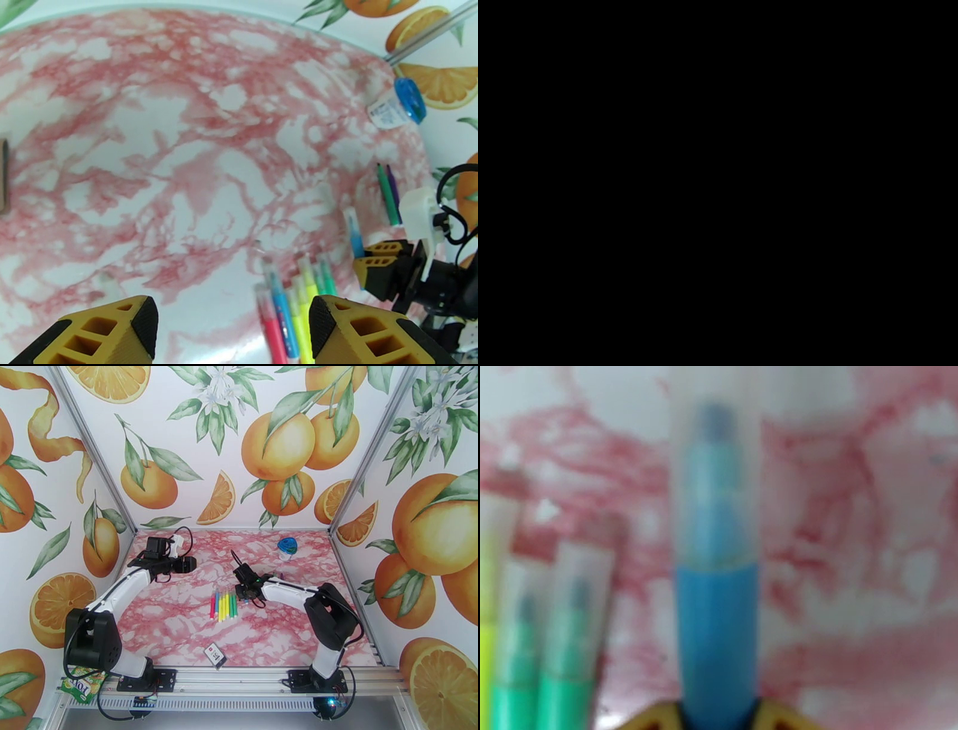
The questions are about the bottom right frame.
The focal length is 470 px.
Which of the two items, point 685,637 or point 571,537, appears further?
point 571,537

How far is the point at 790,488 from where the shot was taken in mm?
119

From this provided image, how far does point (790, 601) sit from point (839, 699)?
33 mm

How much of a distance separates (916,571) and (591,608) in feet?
0.286

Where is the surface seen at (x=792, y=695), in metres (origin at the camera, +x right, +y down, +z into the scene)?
(0.020, 0.041, 0.125)

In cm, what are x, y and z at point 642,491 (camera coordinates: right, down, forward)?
(-2.0, -1.5, 12.2)

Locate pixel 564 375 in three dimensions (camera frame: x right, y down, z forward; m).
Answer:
(-0.044, -0.048, 0.120)

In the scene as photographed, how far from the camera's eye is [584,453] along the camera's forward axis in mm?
121

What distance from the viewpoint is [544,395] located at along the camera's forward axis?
0.396ft

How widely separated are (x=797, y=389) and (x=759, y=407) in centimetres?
1.1

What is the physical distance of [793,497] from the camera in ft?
0.392

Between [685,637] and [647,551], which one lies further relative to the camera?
[647,551]

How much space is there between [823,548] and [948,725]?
71 mm

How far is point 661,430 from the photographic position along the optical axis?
120mm

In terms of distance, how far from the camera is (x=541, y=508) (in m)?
0.124

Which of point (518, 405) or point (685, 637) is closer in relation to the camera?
point (685, 637)

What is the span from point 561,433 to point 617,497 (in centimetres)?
2.4

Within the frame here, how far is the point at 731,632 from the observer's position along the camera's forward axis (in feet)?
0.258

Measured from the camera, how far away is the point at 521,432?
122 millimetres

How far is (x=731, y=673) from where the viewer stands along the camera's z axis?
80 mm

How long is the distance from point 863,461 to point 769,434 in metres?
0.026
